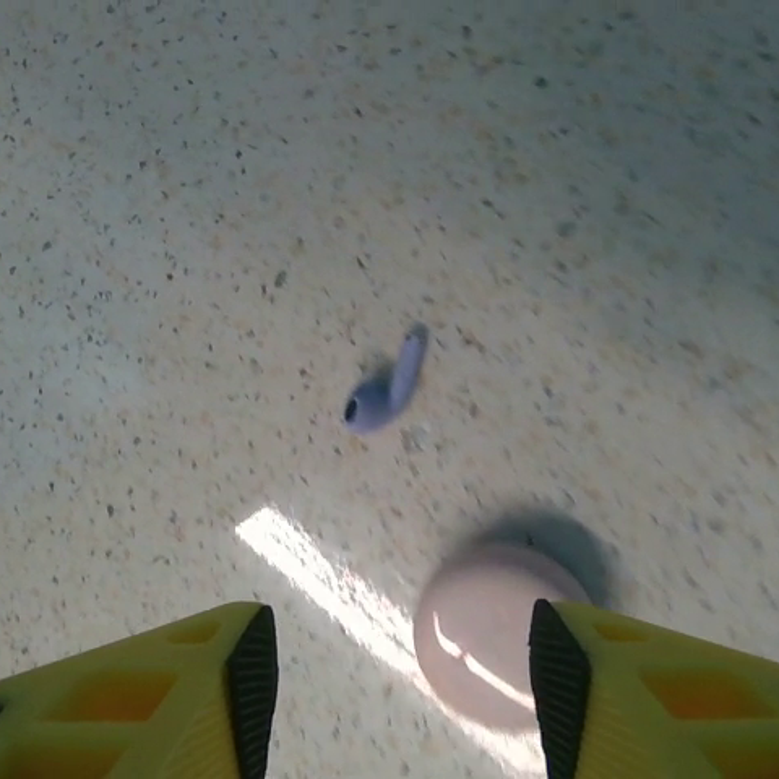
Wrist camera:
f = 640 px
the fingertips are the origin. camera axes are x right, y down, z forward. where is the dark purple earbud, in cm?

(-0.3, -3.9, 9.4)

